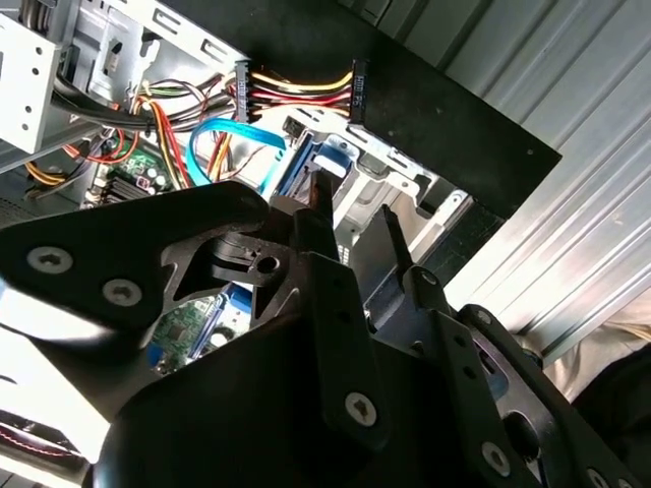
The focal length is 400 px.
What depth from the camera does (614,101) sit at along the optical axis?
31.9 cm

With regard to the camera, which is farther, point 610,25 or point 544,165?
point 610,25

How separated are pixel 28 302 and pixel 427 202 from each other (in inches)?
6.49

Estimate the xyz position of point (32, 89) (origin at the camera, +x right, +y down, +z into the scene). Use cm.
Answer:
(-13.9, -7.3, 19.0)

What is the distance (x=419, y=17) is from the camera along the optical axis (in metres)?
0.303

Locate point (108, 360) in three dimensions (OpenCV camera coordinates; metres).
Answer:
(-0.036, 0.020, 0.067)

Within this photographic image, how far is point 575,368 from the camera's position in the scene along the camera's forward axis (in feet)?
2.306

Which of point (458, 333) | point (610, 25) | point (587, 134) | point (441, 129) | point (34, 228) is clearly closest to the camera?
point (34, 228)

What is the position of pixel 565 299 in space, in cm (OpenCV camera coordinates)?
(24.7, 5.8, 40.9)

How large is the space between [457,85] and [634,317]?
0.683 m

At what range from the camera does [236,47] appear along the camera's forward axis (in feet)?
0.531

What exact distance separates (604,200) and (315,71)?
0.323 meters

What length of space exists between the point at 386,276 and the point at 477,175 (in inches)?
3.14

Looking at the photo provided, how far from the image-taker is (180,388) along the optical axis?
62mm

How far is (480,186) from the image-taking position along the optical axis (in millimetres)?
180

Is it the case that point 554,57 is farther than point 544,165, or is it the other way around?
point 554,57

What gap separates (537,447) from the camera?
0.300 ft

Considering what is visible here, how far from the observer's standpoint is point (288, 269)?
112 mm

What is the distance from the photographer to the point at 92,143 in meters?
0.328

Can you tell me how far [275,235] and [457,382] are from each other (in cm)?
5.8

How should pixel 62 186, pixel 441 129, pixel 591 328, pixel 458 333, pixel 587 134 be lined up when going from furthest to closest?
pixel 591 328 → pixel 62 186 → pixel 587 134 → pixel 441 129 → pixel 458 333

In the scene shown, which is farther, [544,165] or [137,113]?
[137,113]

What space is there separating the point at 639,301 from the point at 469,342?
27.59 inches
